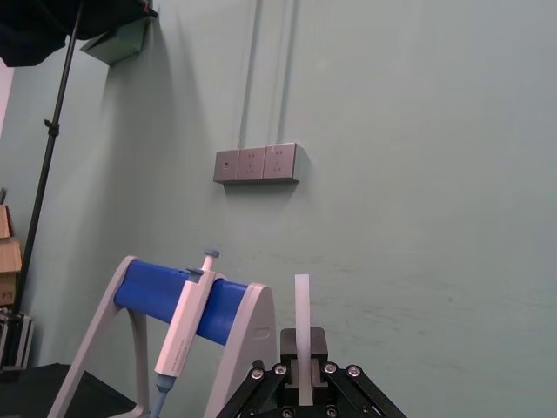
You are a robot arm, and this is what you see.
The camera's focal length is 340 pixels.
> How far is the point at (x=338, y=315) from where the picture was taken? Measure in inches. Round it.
It's roughly 28 in from the lens.
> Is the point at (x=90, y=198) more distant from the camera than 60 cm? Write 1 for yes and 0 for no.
1
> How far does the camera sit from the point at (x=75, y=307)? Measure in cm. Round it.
Depth: 134 cm.
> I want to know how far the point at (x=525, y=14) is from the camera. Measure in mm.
622 mm or so.
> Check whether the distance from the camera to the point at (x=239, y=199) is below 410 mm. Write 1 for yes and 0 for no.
0
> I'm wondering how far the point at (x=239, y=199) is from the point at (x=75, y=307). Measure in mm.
Straight line: 904 mm.
